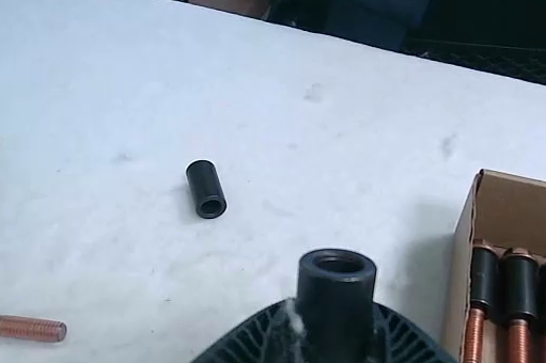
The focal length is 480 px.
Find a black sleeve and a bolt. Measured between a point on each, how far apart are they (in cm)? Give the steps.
Black sleeve: pixel (336, 321), depth ≈ 12.3 cm
Bolt: pixel (28, 328), depth ≈ 21.5 cm
Difference across the image ≈ 14.0 cm
Depth difference = 21.5 - 12.3 = 9.2 cm
Distance = sqrt(difference across the image^2 + depth difference^2) = sqrt(14.0^2 + 9.2^2) = 16.8 cm
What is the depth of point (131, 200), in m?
0.284
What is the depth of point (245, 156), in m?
0.319
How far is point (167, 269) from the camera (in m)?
0.255
